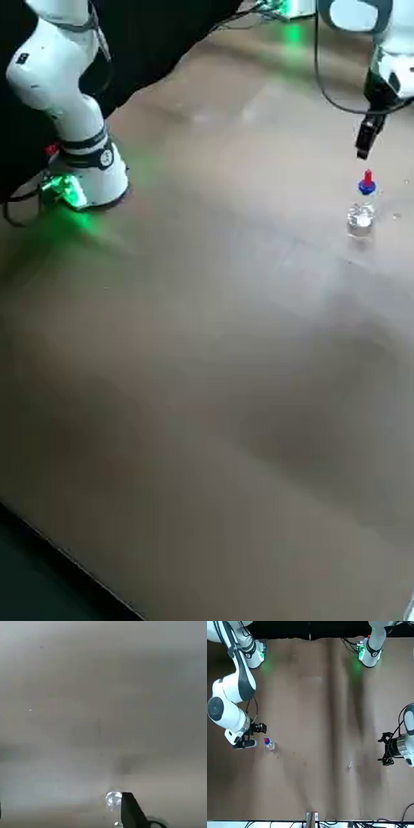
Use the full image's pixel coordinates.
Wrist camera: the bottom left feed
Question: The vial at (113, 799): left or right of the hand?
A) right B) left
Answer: A) right

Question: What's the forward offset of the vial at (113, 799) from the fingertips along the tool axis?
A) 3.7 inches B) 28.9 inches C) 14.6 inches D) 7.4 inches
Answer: D) 7.4 inches

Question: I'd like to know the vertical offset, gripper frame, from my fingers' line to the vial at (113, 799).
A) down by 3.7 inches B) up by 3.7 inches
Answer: A) down by 3.7 inches

